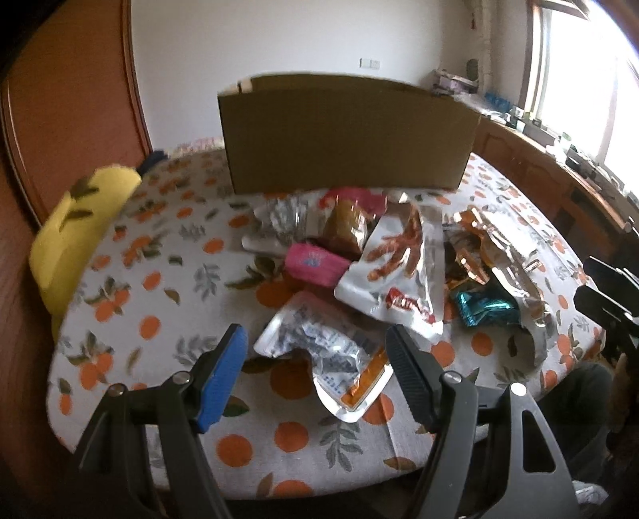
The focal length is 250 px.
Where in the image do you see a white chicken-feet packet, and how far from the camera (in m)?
[399, 268], 0.171 m

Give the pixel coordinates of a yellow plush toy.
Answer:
[76, 232]

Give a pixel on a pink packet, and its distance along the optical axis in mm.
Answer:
[316, 264], 167 mm

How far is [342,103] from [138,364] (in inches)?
11.20

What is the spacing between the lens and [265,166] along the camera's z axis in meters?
0.248

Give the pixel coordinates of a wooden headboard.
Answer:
(60,104)

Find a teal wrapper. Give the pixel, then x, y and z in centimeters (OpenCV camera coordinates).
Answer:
(485, 308), at (12.9, 3.3, 15.5)

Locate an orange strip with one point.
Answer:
[365, 381]

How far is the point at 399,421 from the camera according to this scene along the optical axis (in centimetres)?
11.7

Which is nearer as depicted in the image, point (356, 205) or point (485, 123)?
point (356, 205)

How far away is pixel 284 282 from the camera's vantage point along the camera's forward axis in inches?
7.37

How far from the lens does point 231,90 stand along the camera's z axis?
217 mm

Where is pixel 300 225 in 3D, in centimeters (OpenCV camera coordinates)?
(-1.5, -3.3, 20.7)

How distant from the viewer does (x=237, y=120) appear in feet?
0.660

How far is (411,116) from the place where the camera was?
0.217m

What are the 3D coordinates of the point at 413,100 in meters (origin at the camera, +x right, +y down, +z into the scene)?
(0.100, -0.173, 0.202)

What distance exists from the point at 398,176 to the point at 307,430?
11.10 inches

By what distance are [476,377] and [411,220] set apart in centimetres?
15.0

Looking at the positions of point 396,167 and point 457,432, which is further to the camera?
point 396,167

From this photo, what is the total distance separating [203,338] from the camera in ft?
0.497

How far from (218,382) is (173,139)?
89.35 inches

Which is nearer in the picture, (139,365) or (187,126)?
(139,365)

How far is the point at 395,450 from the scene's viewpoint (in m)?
0.104
